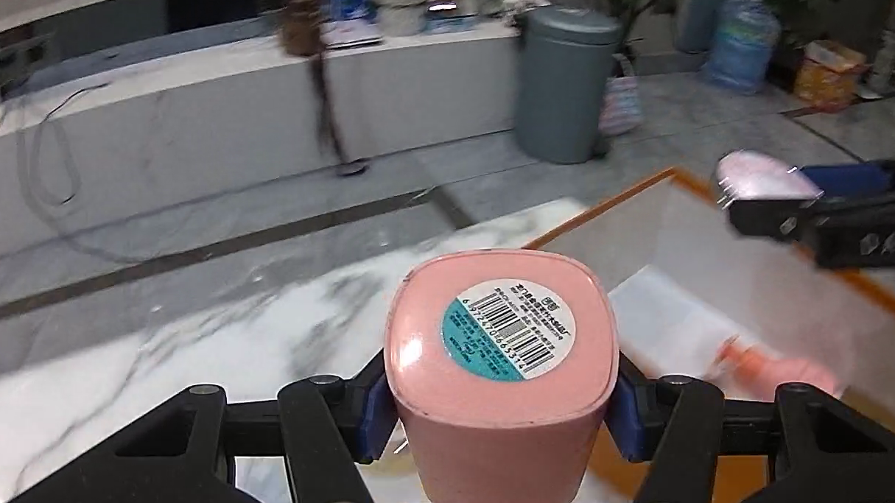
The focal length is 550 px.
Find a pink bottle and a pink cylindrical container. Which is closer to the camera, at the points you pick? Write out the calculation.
Pink bottle: pixel (759, 373), depth ≈ 38.2 cm
Pink cylindrical container: pixel (501, 344), depth ≈ 11.1 cm
Depths: 11.1 < 38.2
Closer to the camera: pink cylindrical container
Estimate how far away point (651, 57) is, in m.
2.19
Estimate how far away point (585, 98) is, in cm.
141.9
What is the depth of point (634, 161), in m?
1.59
